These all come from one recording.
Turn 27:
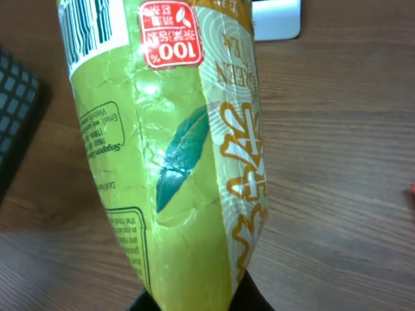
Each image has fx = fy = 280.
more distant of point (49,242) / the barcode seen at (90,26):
Point (49,242)
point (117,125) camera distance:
6.9 cm
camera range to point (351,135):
37.7 cm
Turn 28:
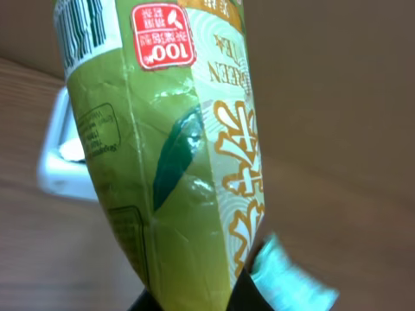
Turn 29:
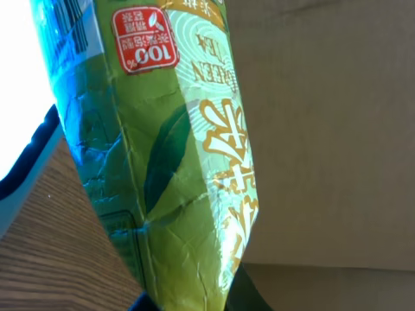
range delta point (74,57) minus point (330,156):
-25.9 cm
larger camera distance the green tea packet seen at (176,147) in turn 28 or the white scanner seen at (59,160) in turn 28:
The white scanner
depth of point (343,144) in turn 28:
48.1 cm
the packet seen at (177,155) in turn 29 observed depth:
6.6 cm
